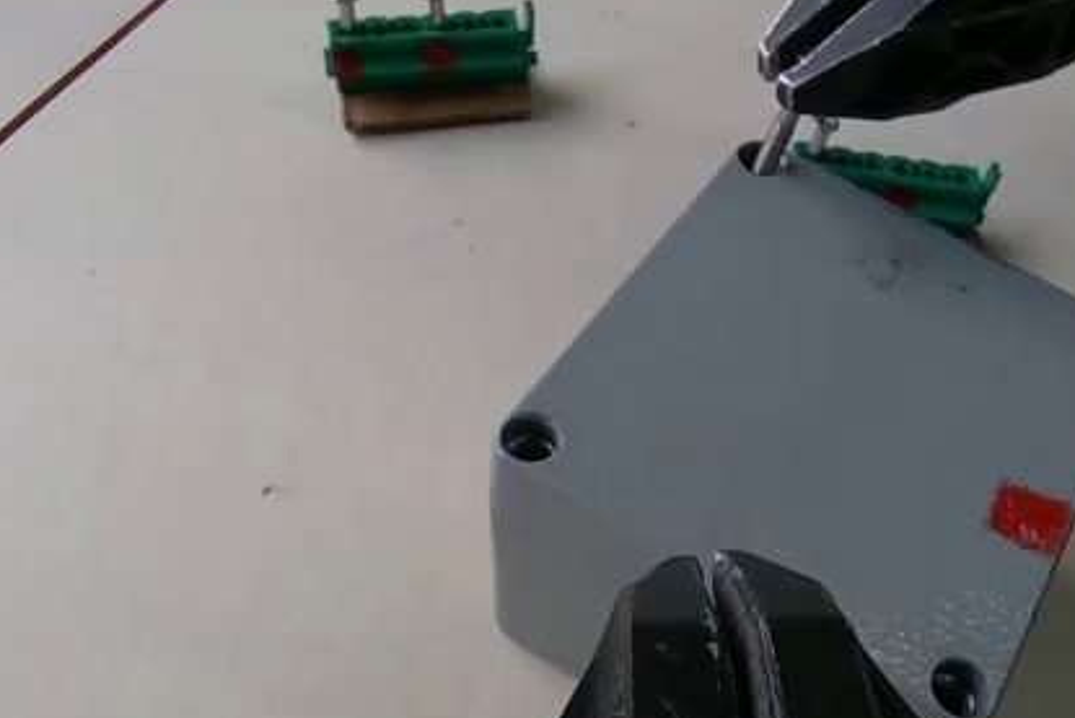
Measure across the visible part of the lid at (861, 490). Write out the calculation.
Real size ≈ 7.4 cm
Edges: (554, 361), (1053, 571)
Size in pixels = √((1053 − 554)² + (571 − 361)²) = 541 px
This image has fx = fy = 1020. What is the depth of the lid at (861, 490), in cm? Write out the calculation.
Depth = focal length × real size ÷ size in pixels = 1020 × 7.4 ÷ 541 = 14.0 cm
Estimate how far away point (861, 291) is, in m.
0.16
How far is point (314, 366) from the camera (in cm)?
20.5
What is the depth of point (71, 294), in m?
0.21
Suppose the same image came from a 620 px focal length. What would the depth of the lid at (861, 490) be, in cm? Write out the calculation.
Depth = focal length × real size ÷ size in pixels = 620 × 7.4 ÷ 541 = 8.5 cm
